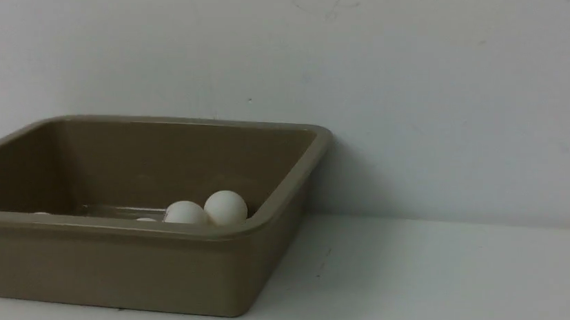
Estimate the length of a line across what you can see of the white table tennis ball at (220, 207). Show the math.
Physical size ≈ 3.9 cm
Opposite edges: (204, 207), (247, 207)
Size in pixels = 247 − 204 = 43 px
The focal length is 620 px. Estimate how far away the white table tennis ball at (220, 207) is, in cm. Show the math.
Distance = focal length × physical size ÷ size in pixels = 620 × 3.9 ÷ 43 = 56.2 cm
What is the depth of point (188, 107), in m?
0.62
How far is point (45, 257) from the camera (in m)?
0.47
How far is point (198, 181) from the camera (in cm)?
62.9
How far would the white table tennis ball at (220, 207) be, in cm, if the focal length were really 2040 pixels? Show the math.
Distance = focal length × physical size ÷ size in pixels = 2040 × 3.9 ÷ 43 = 185.0 cm
